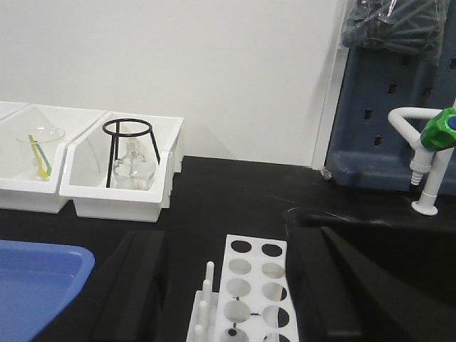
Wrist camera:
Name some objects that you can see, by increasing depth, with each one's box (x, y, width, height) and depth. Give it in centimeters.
1. white rack with holes: [187, 235, 112, 107], 31.8 cm
2. green plastic object: [420, 108, 36, 44], 41.0 cm
3. blue tray: [0, 240, 95, 102], 44.3 cm
4. white plastic bin: [0, 104, 106, 109], 53.3 cm
5. black metal ring stand: [103, 118, 57, 70], 56.5 cm
6. white plastic bin: [60, 112, 123, 110], 58.0 cm
7. clear plastic bag: [341, 0, 109, 66], 59.8 cm
8. glass flask: [113, 138, 43, 52], 61.7 cm
9. white plastic bin: [0, 101, 28, 19], 72.3 cm
10. dark blue plastic panel: [326, 1, 130, 194], 76.0 cm

